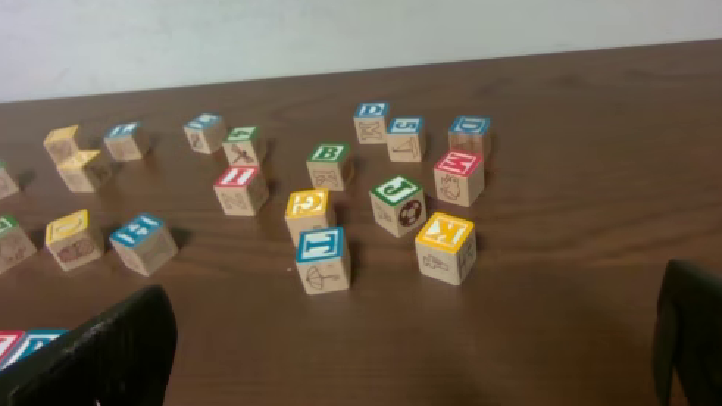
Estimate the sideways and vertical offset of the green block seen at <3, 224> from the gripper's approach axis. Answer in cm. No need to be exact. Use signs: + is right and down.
-33, 15

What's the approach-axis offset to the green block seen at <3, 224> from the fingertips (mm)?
249

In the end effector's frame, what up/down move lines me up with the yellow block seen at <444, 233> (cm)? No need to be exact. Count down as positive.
11

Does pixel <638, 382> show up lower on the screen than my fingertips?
yes

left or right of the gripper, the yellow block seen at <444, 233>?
right

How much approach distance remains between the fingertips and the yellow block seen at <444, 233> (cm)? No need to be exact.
18

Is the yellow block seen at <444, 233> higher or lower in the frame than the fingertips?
higher

